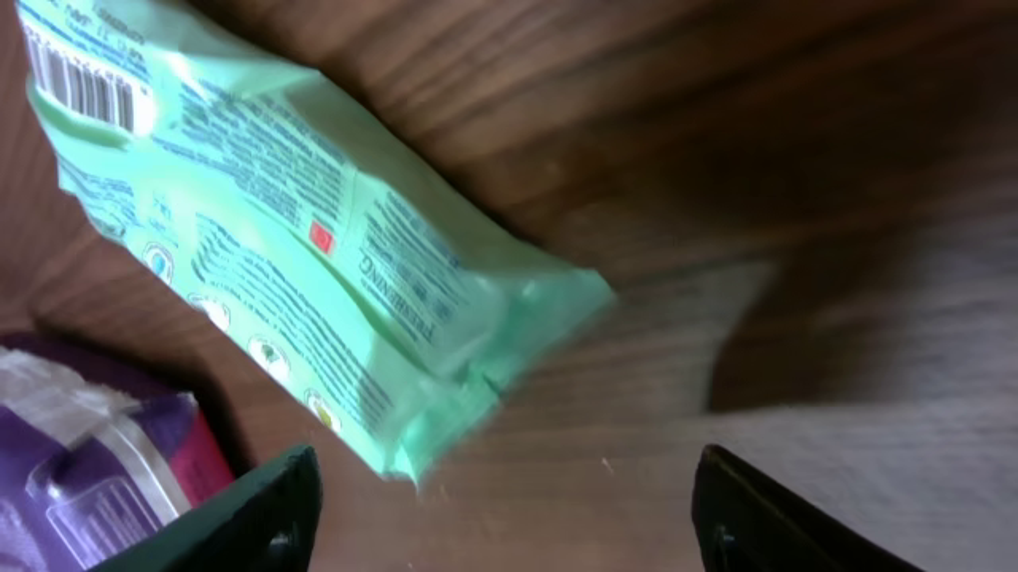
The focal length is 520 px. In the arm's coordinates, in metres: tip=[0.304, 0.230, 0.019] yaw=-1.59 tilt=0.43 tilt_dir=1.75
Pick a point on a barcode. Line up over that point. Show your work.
Barcode: at (89, 89)
Spot straight below the gripper: (556, 380)
Offset right in the image ≈ -0.104 m
Offset up in the image ≈ 0.059 m
Image right, in the arm's axes = (cos(yaw), sin(yaw)) = (cos(-1.59), sin(-1.59)) = (-0.019, -1.000)
Image up, in the arm's axes = (-sin(yaw), cos(yaw)) = (1.000, -0.019)
Move = offset right × image right + offset up × image up = -0.104 × (-0.019, -1.000) + 0.059 × (1.000, -0.019) = (0.061, 0.103) m
Goal = tip + move = (0.304, 0.230) + (0.061, 0.103) = (0.365, 0.333) m
Distance to move = √(0.061² + 0.103²) = 0.120 m
Lined up before moving (within 0.02 m)? 0.120 ≥ 0.02, so no
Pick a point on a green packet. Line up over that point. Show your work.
Green packet: at (234, 169)
Spot straight below the gripper: (556, 380)
Offset right in the image ≈ -0.063 m
Offset up in the image ≈ 0.047 m
Image right, in the arm's axes = (cos(yaw), sin(yaw)) = (cos(-1.59), sin(-1.59)) = (-0.019, -1.000)
Image up, in the arm's axes = (-sin(yaw), cos(yaw)) = (1.000, -0.019)
Move = offset right × image right + offset up × image up = -0.063 × (-0.019, -1.000) + 0.047 × (1.000, -0.019) = (0.048, 0.062) m
Goal = tip + move = (0.304, 0.230) + (0.048, 0.062) = (0.352, 0.292) m
Distance to move = √(0.048² + 0.062²) = 0.078 m
Lined up before moving (within 0.02 m)? 0.078 ≥ 0.02, so no
